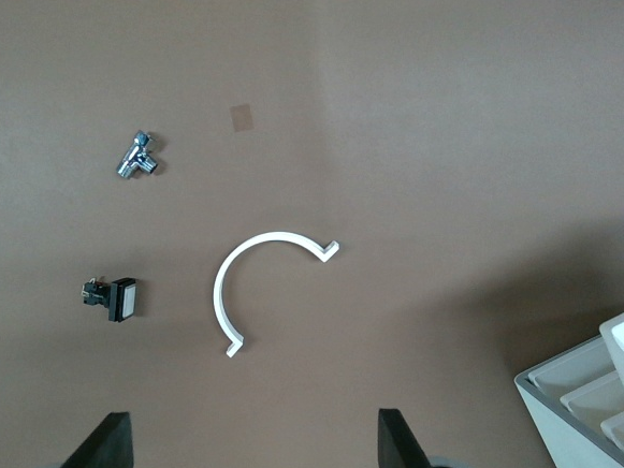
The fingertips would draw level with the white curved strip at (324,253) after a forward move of 14 inches.
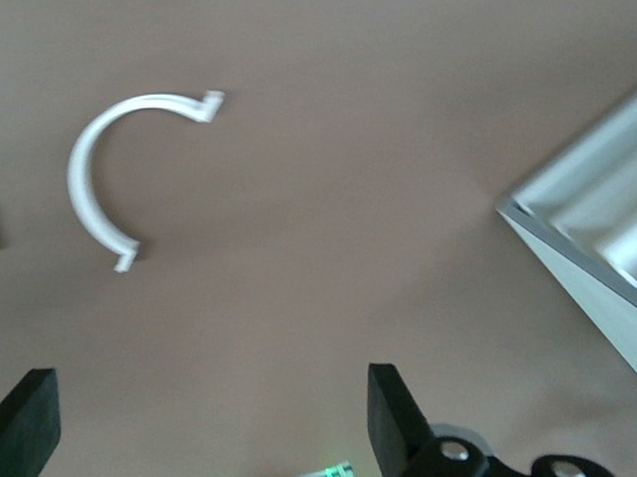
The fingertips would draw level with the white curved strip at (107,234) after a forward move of 13 inches.
